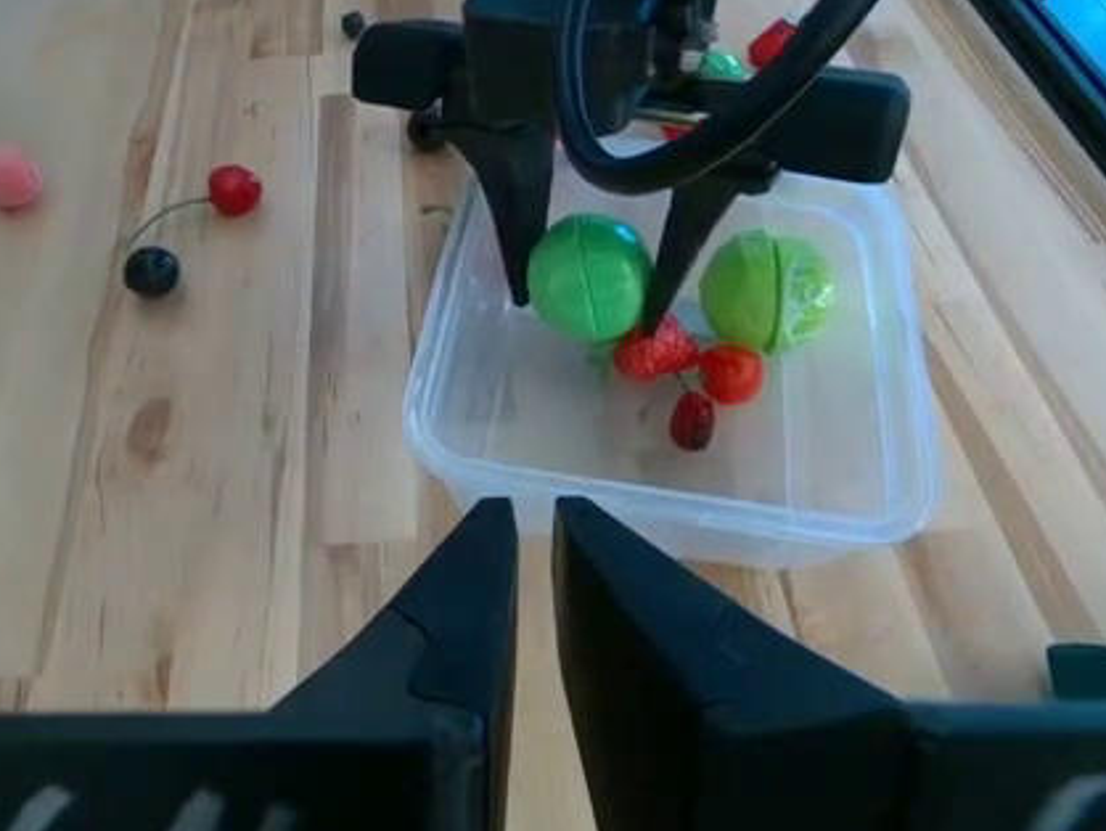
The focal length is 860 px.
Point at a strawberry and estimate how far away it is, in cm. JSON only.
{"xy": [652, 355], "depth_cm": 36.4}
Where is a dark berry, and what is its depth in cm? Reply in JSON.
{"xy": [154, 265], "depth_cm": 40.0}
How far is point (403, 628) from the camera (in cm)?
7.0
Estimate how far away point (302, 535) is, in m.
0.332
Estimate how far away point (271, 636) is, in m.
0.309
